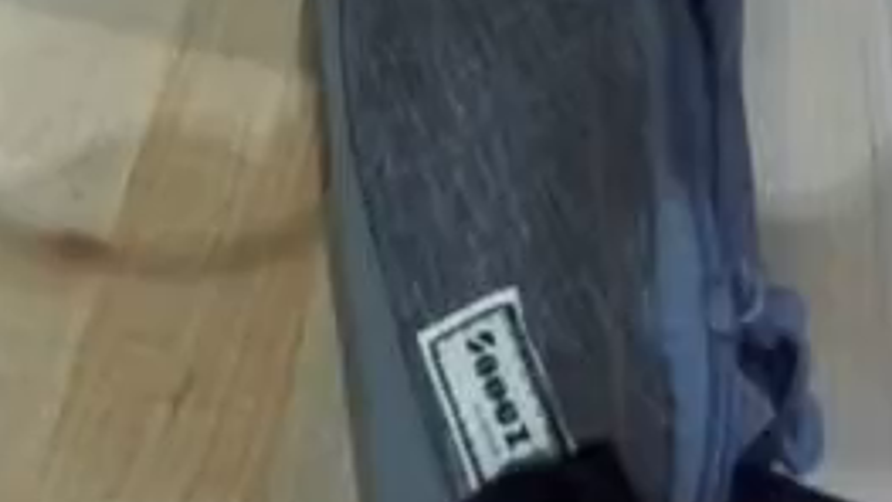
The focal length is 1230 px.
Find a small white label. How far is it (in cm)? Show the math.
Position in the image: (479, 357)
Edges: (443, 404), (540, 372)
Apparent span = √((540 - 443)² + (404 - 372)²) = 102 px
Physical span ≈ 1.8 cm
Distance from the camera = focal length · physical span / apparent span = 1230 · 1.8 / 102 = 21.7 cm
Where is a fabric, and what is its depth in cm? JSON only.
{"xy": [540, 171], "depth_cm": 21.9}
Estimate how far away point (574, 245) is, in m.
0.21
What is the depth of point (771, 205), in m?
0.31
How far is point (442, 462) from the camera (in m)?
0.22
